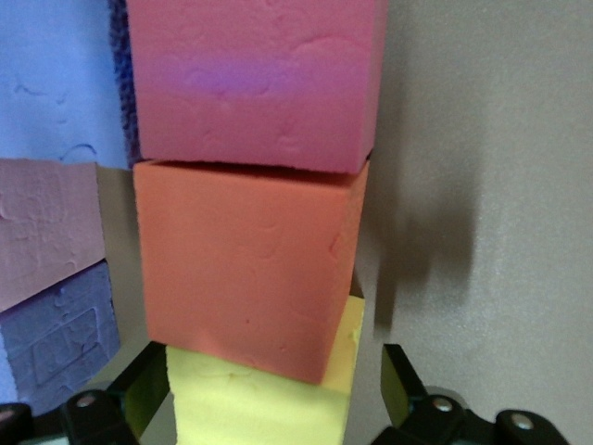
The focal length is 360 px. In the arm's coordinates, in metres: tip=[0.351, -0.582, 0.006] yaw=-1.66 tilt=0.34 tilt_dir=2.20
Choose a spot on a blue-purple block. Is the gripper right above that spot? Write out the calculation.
Blue-purple block: pixel (56, 74)
Where the gripper would land: (276, 362)
Gap right in the picture ~ -0.044 m
Gap up in the picture ~ 0.121 m
Picture right, in the arm's axes = (cos(yaw), sin(yaw)) = (cos(-1.66), sin(-1.66)) = (-0.089, -0.996)
Picture up, in the arm's axes = (-sin(yaw), cos(yaw)) = (0.996, -0.089)
Move = gap right * picture right + gap up * picture up = -0.044 * (-0.089, -0.996) + 0.121 * (0.996, -0.089) = (0.124, 0.033) m
Goal = tip + move = (0.351, -0.582) + (0.124, 0.033) = (0.475, -0.549) m
Length of the move = sqrt(0.124**2 + 0.033**2) = 0.128 m
Lined up (within 0.02 m)? 0.128 >= 0.02, so no
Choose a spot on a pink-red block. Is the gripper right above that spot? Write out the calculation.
Pink-red block: pixel (251, 80)
Where the gripper would land: (276, 362)
Gap right in the picture ~ 0.014 m, ignoring height (the point only appears left of the landing spot because of the viewpoint)
Gap up in the picture ~ 0.117 m
Picture right, in the arm's axes = (cos(yaw), sin(yaw)) = (cos(-1.66), sin(-1.66)) = (-0.089, -0.996)
Picture up, in the arm's axes = (-sin(yaw), cos(yaw)) = (0.996, -0.089)
Move = gap right * picture right + gap up * picture up = 0.014 * (-0.089, -0.996) + 0.117 * (0.996, -0.089) = (0.115, -0.024) m
Goal = tip + move = (0.351, -0.582) + (0.115, -0.024) = (0.466, -0.606) m
Length of the move = sqrt(0.115**2 + (-0.024)**2) = 0.117 m
Lined up (within 0.02 m)? 0.117 >= 0.02, so no
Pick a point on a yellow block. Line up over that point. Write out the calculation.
Yellow block: pixel (258, 404)
Where the gripper would land: (276, 362)
Gap right in the picture ~ 0.008 m, ignoring height (the point only appears left of the landing spot because of the viewpoint)
Gap up in the picture ~ 0.018 m, ignoring height (the point only appears below the landing spot because of the viewpoint)
Picture right, in the arm's axes = (cos(yaw), sin(yaw)) = (cos(-1.66), sin(-1.66)) = (-0.089, -0.996)
Picture up, in the arm's axes = (-sin(yaw), cos(yaw)) = (0.996, -0.089)
Move = gap right * picture right + gap up * picture up = 0.008 * (-0.089, -0.996) + 0.018 * (0.996, -0.089) = (0.017, -0.010) m
Goal = tip + move = (0.351, -0.582) + (0.017, -0.010) = (0.368, -0.592) m
Length of the move = sqrt(0.017**2 + (-0.010)**2) = 0.01972 m
Lined up before the move (within 0.02 m)? 0.01972 < 0.02, so yes
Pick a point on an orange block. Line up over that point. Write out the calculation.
Orange block: pixel (246, 270)
Where the gripper would land: (276, 362)
Gap right in the picture ~ 0.009 m, ignoring height (the point only appears left of the landing spot because of the viewpoint)
Gap up in the picture ~ 0.067 m
Picture right, in the arm's axes = (cos(yaw), sin(yaw)) = (cos(-1.66), sin(-1.66)) = (-0.089, -0.996)
Picture up, in the arm's axes = (-sin(yaw), cos(yaw)) = (0.996, -0.089)
Move = gap right * picture right + gap up * picture up = 0.009 * (-0.089, -0.996) + 0.067 * (0.996, -0.089) = (0.066, -0.015) m
Goal = tip + move = (0.351, -0.582) + (0.066, -0.015) = (0.417, -0.597) m
Length of the move = sqrt(0.066**2 + (-0.015)**2) = 0.068 m
Lined up before the move (within 0.02 m)? 0.068 >= 0.02, so no
